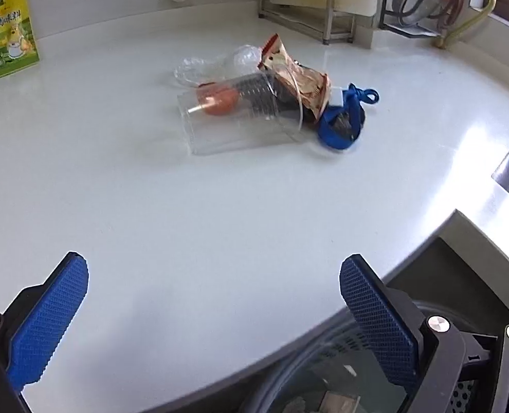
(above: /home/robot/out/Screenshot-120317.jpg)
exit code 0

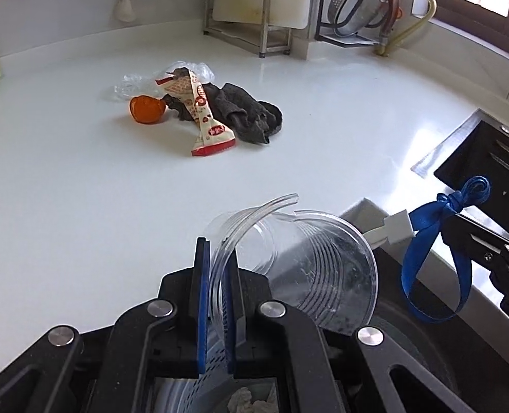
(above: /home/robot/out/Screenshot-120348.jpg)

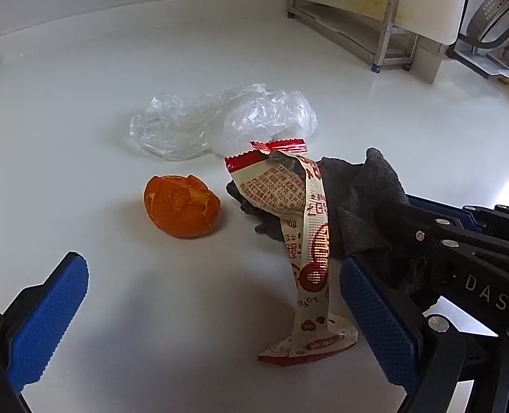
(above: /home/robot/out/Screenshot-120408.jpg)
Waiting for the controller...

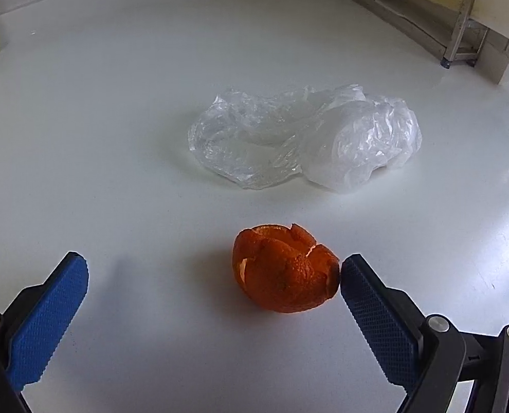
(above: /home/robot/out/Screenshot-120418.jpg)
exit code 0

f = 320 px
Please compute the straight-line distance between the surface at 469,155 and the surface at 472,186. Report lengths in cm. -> about 3.5 cm
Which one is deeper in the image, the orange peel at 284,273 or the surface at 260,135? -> the surface at 260,135
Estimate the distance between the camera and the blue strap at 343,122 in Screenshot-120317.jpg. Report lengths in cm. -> about 28.2 cm
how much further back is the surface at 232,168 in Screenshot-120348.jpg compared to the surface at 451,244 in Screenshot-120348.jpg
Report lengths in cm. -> about 13.9 cm
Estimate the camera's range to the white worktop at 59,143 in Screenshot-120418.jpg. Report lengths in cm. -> about 17.4 cm
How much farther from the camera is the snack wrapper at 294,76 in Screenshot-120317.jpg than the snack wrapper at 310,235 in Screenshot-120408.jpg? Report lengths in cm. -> 16.5 cm
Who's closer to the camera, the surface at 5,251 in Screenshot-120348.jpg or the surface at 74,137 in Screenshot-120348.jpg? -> the surface at 5,251 in Screenshot-120348.jpg
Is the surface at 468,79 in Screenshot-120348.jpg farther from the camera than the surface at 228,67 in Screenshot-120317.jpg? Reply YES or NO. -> YES
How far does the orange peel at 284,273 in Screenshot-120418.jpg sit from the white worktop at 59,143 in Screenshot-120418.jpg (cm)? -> about 16.3 cm
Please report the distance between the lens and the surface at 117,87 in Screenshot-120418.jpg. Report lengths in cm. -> about 21.1 cm
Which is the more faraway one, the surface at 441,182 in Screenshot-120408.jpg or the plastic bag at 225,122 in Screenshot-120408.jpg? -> the surface at 441,182 in Screenshot-120408.jpg
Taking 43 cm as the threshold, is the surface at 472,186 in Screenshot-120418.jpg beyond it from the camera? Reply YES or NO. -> NO
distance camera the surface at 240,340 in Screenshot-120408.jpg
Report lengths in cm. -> about 14.6 cm
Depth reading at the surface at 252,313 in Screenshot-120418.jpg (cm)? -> about 13.2 cm
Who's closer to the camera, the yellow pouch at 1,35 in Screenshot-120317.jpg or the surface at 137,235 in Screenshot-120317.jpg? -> the surface at 137,235 in Screenshot-120317.jpg
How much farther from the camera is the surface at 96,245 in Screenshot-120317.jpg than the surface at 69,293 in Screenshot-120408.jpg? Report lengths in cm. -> 10.2 cm
